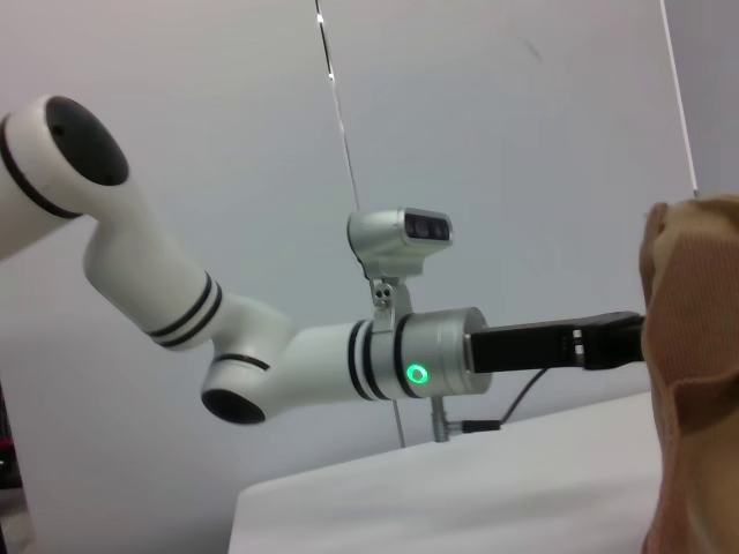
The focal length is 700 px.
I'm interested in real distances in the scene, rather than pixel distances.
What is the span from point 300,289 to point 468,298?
207 mm

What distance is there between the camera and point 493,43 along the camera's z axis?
84.3cm

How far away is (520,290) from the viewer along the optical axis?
0.871m

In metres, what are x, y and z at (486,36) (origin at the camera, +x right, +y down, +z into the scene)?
(0.131, -0.290, 0.842)

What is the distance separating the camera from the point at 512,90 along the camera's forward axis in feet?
2.789

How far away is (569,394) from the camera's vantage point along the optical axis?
88.8 cm

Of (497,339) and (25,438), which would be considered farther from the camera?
(25,438)

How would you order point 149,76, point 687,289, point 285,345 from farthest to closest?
point 149,76
point 285,345
point 687,289

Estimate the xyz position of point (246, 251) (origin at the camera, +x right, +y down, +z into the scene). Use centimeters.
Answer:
(-15.5, -3.3, 83.3)

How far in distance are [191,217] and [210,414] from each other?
237mm

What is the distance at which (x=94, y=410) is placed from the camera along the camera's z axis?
2.713ft

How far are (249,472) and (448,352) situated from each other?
0.423 m

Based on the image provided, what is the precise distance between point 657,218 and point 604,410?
21.41 inches

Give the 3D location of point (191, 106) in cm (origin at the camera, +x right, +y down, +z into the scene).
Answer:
(-21.5, -19.9, 81.5)

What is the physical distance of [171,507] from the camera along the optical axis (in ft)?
2.769

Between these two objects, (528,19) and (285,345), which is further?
(528,19)

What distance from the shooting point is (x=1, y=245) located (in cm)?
49.4

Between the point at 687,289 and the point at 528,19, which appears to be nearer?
the point at 687,289

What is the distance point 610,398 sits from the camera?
0.896m

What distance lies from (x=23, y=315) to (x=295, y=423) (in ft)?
1.103

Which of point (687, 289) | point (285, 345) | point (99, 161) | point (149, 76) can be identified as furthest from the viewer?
point (149, 76)

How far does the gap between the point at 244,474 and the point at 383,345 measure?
0.387 metres

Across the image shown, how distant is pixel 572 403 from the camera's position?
89.0 centimetres
